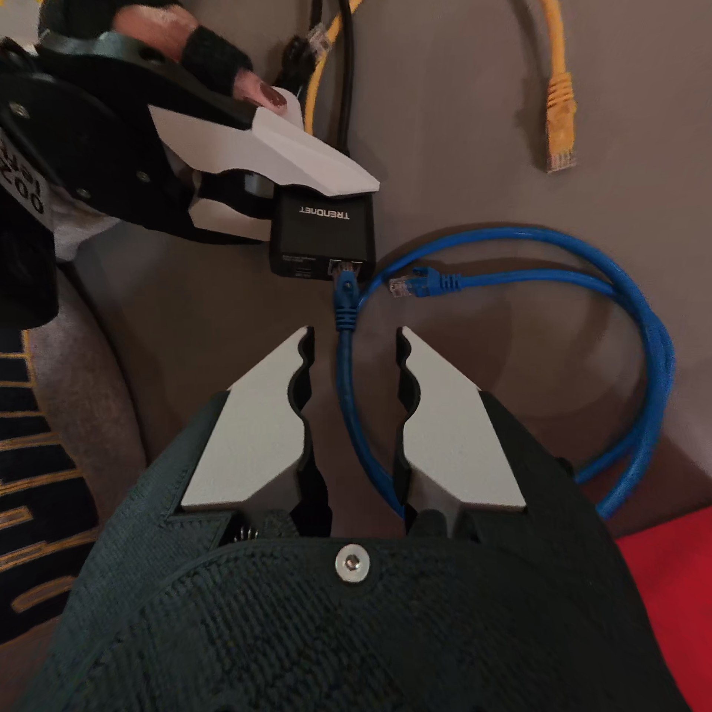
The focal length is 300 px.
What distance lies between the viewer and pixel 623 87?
0.141 m

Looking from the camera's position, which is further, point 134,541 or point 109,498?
point 109,498

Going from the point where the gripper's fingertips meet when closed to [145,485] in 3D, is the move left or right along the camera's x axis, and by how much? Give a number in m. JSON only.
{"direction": "left", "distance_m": 0.047}

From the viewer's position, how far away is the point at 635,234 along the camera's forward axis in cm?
14.5

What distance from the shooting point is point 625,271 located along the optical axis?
14.8cm

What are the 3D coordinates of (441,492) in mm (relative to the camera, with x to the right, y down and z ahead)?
(19, 30, 65)

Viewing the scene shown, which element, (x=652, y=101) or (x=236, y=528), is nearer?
(x=236, y=528)

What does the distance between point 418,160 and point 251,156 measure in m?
0.095

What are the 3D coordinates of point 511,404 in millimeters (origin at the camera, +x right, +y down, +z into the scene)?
(89, 28, 171)

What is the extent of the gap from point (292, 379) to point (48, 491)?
0.707 ft

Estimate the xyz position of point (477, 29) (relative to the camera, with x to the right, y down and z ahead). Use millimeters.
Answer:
(64, -173, 158)

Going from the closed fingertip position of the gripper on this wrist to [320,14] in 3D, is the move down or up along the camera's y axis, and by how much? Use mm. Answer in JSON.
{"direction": "up", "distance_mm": 190}

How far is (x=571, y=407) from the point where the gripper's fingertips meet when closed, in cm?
12.4

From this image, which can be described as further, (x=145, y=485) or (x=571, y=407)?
(x=571, y=407)

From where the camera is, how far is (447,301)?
17.6 cm

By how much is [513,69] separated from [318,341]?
182 millimetres

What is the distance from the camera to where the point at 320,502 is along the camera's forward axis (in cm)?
21.7

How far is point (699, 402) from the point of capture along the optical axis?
0.472ft

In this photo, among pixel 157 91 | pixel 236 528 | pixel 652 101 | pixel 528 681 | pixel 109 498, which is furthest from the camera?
pixel 109 498

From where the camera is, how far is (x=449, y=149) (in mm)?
168

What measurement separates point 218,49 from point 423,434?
0.178 m

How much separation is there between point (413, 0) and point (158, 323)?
274 millimetres

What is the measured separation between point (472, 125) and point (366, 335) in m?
0.130

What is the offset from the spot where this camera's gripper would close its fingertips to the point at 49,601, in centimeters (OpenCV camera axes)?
(-18.6, 16.3, 2.8)

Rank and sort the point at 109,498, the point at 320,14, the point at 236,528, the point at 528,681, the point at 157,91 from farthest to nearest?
the point at 109,498, the point at 320,14, the point at 157,91, the point at 236,528, the point at 528,681

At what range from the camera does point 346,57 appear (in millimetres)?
173

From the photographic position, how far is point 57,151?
13.5 cm
